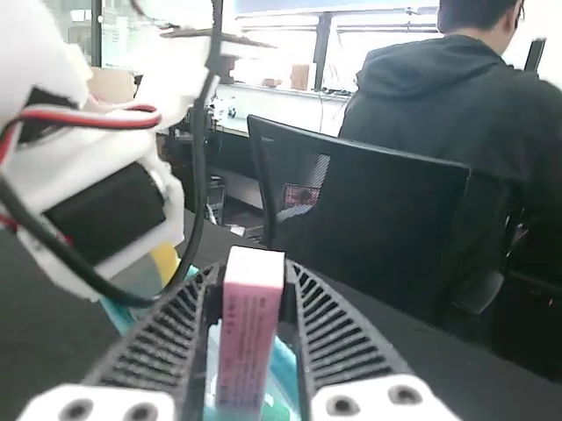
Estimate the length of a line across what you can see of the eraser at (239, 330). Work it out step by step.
Real size ~ 1.8 cm
Opposite edges: (220, 328), (274, 336)
Size in pixels = sqrt((274 - 220)**2 + (336 - 328)**2) = 55 px
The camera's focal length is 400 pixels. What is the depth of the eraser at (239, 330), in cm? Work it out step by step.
Depth = focal length * real size / size in pixels = 400 * 1.8 / 55 = 13.1 cm
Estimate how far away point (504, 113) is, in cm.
67.1
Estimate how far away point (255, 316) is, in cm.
12.6
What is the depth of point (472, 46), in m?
0.726
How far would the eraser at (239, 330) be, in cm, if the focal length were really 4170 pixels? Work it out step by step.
Depth = focal length * real size / size in pixels = 4170 * 1.8 / 55 = 136.5 cm
